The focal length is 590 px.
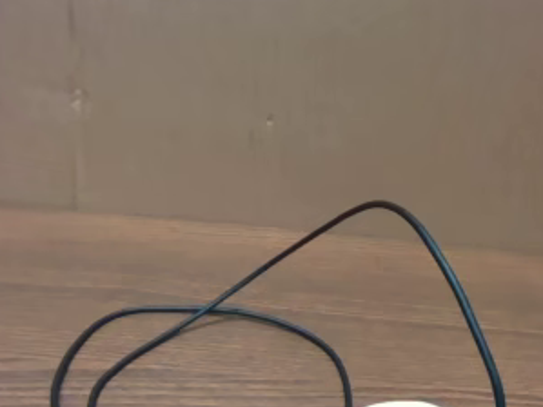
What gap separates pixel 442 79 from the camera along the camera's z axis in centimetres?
58.2

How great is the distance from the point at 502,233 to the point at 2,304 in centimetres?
49.5

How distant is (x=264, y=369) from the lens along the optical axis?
404mm

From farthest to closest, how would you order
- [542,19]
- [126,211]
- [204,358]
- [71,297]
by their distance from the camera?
1. [126,211]
2. [542,19]
3. [71,297]
4. [204,358]

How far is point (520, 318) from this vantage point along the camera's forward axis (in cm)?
50.1

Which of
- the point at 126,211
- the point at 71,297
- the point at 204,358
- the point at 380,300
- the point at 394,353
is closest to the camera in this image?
the point at 204,358

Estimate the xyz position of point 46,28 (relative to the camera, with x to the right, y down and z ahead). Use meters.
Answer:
(-0.211, -0.163, 0.572)

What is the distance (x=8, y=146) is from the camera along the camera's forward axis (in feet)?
1.997

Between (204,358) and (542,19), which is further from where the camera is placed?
(542,19)

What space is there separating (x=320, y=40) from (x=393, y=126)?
0.111 m

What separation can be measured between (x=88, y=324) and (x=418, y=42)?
0.392 meters

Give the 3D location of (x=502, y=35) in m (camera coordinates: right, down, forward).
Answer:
(0.221, -0.160, 0.568)

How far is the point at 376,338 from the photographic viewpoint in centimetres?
45.0

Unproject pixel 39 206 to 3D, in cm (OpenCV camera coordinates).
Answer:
(-24.2, 0.4, 62.5)

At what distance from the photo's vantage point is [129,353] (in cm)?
40.8

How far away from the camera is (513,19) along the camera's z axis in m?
0.563

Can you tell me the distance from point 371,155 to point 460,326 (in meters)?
0.206

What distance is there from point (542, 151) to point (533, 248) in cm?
10.9

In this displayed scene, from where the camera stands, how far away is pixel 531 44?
0.571 metres

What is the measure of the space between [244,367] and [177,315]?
81 mm

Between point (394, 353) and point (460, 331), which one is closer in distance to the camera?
point (394, 353)

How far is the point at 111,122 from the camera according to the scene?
0.600 meters
